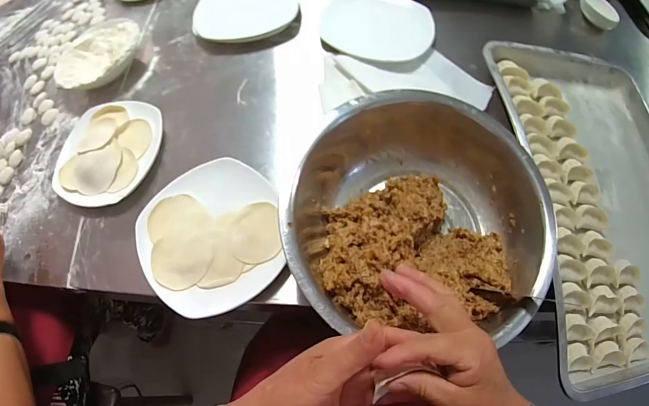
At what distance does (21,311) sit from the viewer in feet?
1.416

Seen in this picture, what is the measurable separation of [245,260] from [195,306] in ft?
0.248

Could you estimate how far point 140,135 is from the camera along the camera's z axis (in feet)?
1.609

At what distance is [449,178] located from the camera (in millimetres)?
456

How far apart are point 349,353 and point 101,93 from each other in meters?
0.588

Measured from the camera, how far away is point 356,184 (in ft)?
1.478

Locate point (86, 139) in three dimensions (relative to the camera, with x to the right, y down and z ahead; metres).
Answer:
(-0.342, -0.105, 0.481)

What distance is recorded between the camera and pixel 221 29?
57.7 cm

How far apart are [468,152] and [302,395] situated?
0.347 m

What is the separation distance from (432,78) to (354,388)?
439 mm

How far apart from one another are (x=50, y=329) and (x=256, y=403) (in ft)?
1.369

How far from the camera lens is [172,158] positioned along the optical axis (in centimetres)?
49.7

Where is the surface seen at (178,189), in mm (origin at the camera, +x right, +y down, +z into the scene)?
(-177, -19, 446)

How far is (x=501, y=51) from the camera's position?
51.0cm

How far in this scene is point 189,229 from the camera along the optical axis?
0.427m

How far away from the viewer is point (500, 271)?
1.232 ft

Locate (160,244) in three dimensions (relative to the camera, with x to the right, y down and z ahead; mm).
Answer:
(-192, 47, 419)
